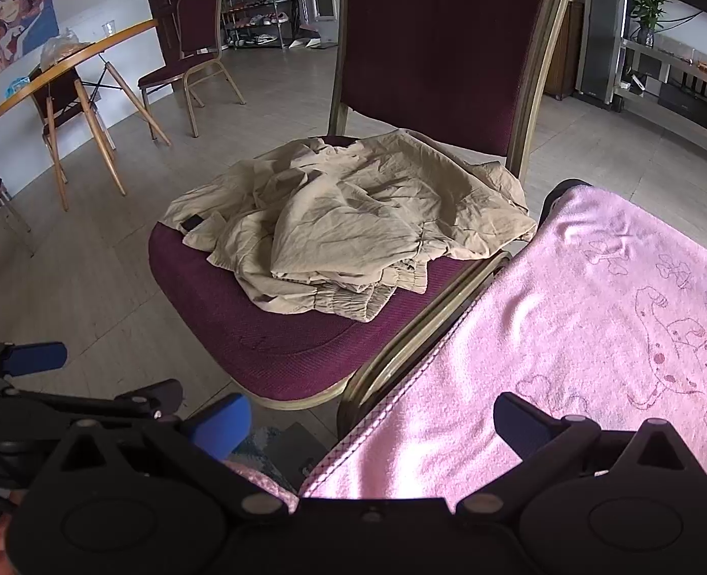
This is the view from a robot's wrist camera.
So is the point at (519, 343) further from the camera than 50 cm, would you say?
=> No.
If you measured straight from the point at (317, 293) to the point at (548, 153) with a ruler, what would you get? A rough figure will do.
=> Approximately 140 cm.
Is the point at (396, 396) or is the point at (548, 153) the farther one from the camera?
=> The point at (548, 153).
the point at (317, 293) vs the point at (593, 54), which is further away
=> The point at (593, 54).
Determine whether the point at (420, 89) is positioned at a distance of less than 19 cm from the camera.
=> No.
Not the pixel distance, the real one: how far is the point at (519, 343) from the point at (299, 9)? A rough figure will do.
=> Approximately 412 cm.
